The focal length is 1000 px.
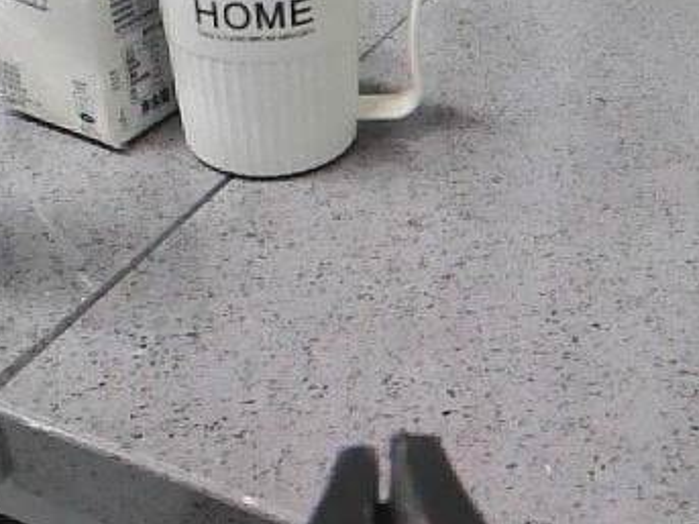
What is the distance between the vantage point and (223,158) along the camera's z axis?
1.362ft

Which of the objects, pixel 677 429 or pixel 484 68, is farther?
pixel 484 68

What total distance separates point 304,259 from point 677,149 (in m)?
0.173

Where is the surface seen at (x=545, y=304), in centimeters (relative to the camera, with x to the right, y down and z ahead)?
(6.8, 1.5, 34.8)

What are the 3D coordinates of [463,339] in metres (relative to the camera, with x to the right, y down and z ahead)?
(0.038, 0.026, 0.335)

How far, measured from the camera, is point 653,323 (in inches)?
13.32

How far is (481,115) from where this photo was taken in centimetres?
45.6

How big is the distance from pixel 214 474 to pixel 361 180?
16.1cm

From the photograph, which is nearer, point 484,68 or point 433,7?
point 484,68

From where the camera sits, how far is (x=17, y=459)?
0.329 m

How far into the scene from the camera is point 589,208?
39.3 cm

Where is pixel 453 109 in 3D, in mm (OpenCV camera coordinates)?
(48, -71, 460)

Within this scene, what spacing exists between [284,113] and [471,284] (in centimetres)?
10.4

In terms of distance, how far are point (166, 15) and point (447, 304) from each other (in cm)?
15.9

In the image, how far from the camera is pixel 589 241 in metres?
0.376

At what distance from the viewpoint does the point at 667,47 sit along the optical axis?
50.4cm

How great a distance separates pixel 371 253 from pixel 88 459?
0.126 meters

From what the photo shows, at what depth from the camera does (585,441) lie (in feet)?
0.979

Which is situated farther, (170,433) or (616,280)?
(616,280)

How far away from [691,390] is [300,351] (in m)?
0.126

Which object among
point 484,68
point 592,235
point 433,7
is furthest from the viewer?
point 433,7

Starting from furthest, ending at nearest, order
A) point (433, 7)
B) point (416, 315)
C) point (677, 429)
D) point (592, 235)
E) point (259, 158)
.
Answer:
point (433, 7)
point (259, 158)
point (592, 235)
point (416, 315)
point (677, 429)

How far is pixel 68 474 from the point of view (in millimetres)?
319
